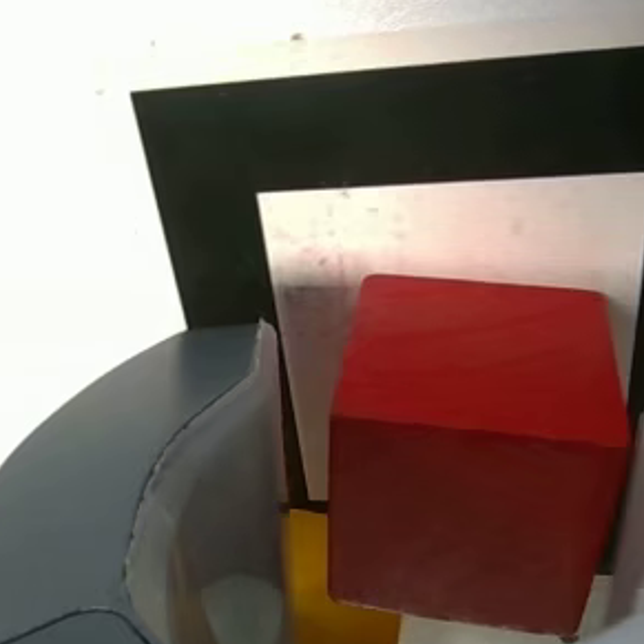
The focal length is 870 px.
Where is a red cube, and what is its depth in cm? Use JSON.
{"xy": [481, 432], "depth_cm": 11.5}
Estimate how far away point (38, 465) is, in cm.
9.5
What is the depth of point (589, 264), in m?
0.139
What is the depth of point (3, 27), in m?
0.136
